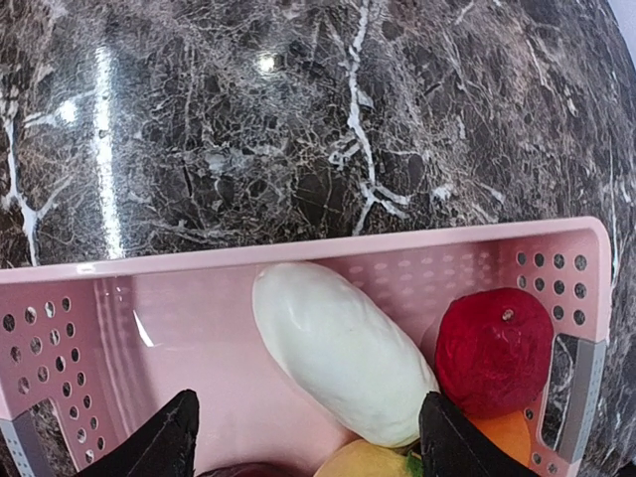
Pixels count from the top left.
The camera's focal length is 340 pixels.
(1) How far back from the red ball seen at (491, 348) is pixel (512, 282) along the optical axis?
A: 53 millimetres
B: 107 millimetres
Solution: A: 53 millimetres
(2) Measured from the camera, is pixel (214, 69) farther than pixel (584, 90)?
A: No
B: Yes
Solution: A: No
(3) What distance separates pixel (129, 398) from the camera?
A: 94 millimetres
B: 174 millimetres
Solution: B: 174 millimetres
(4) How much extra distance from the camera does pixel (398, 379) have compared with pixel (160, 427)?
A: 36 millimetres
B: 73 millimetres
C: 151 millimetres
D: 17 millimetres
Solution: B: 73 millimetres
(5) What distance separates pixel (112, 439) from the camera?
A: 47 millimetres
B: 162 millimetres
C: 87 millimetres
Solution: B: 162 millimetres
